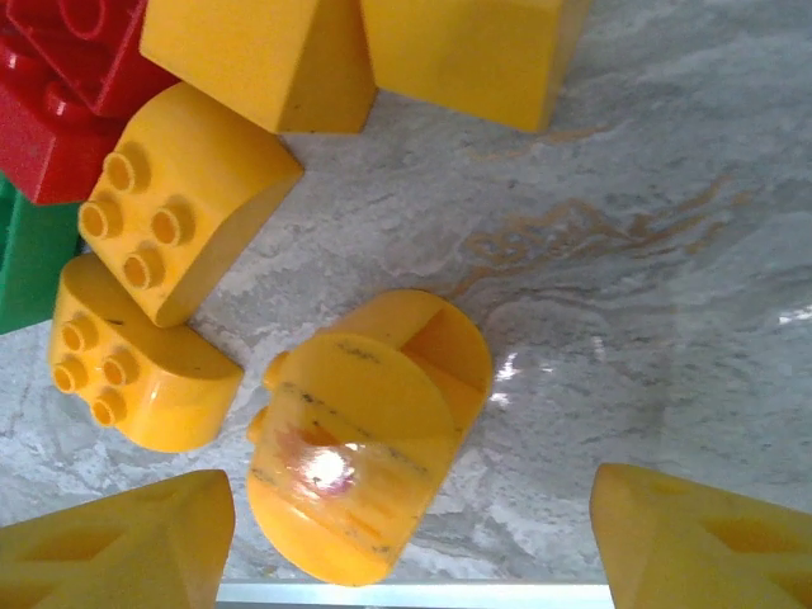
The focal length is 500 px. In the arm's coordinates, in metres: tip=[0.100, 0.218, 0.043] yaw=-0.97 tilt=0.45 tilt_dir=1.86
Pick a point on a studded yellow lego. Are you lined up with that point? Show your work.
Studded yellow lego: pixel (178, 222)
Where the gripper would land: (413, 492)
Error right in the image ≈ -0.058 m
Error up in the image ≈ 0.047 m
Image right, in the arm's axes = (cos(yaw), sin(yaw)) = (cos(-0.97), sin(-0.97)) = (0.565, -0.825)
Image up, in the arm's axes = (-sin(yaw), cos(yaw)) = (0.825, 0.565)
Move = error right × image right + error up × image up = -0.058 × (0.565, -0.825) + 0.047 × (0.825, 0.565) = (0.006, 0.074) m
Target = tip + move = (0.100, 0.218) + (0.006, 0.074) = (0.106, 0.292) m
Length of the move = √(0.006² + 0.074²) = 0.074 m
Lined up (within 0.02 m)? 0.074 ≥ 0.02, so no
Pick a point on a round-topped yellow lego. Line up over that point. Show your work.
Round-topped yellow lego: pixel (362, 438)
Where the gripper would land: (413, 492)
Error right in the image ≈ -0.010 m
Error up in the image ≈ 0.010 m
Image right, in the arm's axes = (cos(yaw), sin(yaw)) = (cos(-0.97), sin(-0.97)) = (0.565, -0.825)
Image up, in the arm's axes = (-sin(yaw), cos(yaw)) = (0.825, 0.565)
Move = error right × image right + error up × image up = -0.010 × (0.565, -0.825) + 0.010 × (0.825, 0.565) = (0.003, 0.014) m
Target = tip + move = (0.100, 0.218) + (0.003, 0.014) = (0.103, 0.232) m
Length of the move = √(0.003² + 0.014²) = 0.014 m
Lined up before moving (within 0.02 m)? 0.014 < 0.02, so yes
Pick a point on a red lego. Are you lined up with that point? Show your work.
Red lego: pixel (64, 76)
Where the gripper would land: (413, 492)
Error right in the image ≈ -0.083 m
Error up in the image ≈ 0.079 m
Image right, in the arm's axes = (cos(yaw), sin(yaw)) = (cos(-0.97), sin(-0.97)) = (0.565, -0.825)
Image up, in the arm's axes = (-sin(yaw), cos(yaw)) = (0.825, 0.565)
Move = error right × image right + error up × image up = -0.083 × (0.565, -0.825) + 0.079 × (0.825, 0.565) = (0.018, 0.113) m
Target = tip + move = (0.100, 0.218) + (0.018, 0.113) = (0.118, 0.331) m
Length of the move = √(0.018² + 0.113²) = 0.114 m
Lined up (within 0.02 m)? 0.114 ≥ 0.02, so no
